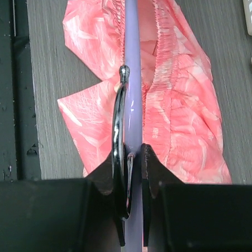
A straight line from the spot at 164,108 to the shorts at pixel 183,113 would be 3 cm long.
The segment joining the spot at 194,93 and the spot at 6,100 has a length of 30 cm.
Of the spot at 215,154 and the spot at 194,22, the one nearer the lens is the spot at 215,154.
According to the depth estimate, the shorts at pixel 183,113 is 35 cm from the camera.
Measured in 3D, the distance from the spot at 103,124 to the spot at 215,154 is 18 cm.
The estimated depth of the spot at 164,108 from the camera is 34 cm.
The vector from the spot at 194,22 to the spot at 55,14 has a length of 25 cm.
